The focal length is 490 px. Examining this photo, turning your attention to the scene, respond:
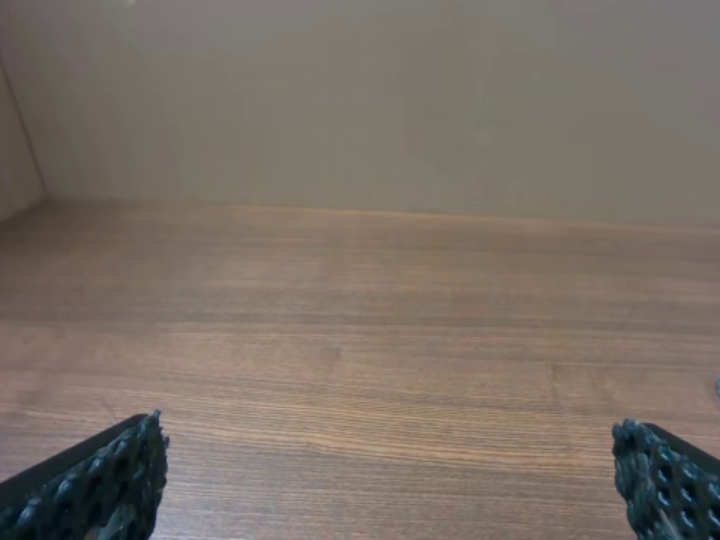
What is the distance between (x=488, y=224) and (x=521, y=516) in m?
0.394

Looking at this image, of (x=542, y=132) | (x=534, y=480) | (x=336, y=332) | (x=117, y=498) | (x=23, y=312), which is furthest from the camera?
(x=542, y=132)

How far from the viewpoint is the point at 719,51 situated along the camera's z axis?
484 millimetres

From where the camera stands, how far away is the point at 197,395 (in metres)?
0.359

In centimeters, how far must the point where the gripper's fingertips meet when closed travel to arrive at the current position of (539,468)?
23.5

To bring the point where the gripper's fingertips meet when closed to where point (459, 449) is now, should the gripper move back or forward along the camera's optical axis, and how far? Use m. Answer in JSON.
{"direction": "forward", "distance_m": 0.209}

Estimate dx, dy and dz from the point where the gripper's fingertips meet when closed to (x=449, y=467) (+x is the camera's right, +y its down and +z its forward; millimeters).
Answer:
(48, 87, 198)

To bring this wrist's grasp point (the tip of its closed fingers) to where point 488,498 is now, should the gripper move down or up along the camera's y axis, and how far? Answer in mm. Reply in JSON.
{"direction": "down", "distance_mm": 97}

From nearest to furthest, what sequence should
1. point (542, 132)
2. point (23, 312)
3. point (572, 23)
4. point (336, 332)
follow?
point (336, 332), point (23, 312), point (572, 23), point (542, 132)

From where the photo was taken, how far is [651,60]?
0.501 meters

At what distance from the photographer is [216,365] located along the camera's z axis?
1.273 ft

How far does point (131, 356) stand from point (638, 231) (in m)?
0.559

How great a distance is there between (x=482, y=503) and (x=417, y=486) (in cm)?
3.8

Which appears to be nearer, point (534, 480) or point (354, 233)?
point (534, 480)

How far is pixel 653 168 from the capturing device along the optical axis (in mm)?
557

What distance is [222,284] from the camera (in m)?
0.493

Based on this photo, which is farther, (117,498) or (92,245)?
(92,245)

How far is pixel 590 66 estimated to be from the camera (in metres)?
0.516

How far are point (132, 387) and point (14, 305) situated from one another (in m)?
0.195

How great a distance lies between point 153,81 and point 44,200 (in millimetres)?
249

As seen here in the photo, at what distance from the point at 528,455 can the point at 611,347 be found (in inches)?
5.63

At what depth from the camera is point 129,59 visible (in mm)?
604

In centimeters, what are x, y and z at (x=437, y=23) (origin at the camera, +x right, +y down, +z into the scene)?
(8.5, -26.9, 52.3)

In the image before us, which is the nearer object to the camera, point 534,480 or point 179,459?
point 534,480

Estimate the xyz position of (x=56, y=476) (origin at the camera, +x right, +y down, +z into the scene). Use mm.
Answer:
(-42, 29, 71)

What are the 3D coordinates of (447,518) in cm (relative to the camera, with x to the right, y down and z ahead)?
(4.9, 13.8, 26.4)

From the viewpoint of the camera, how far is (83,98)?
0.639 metres
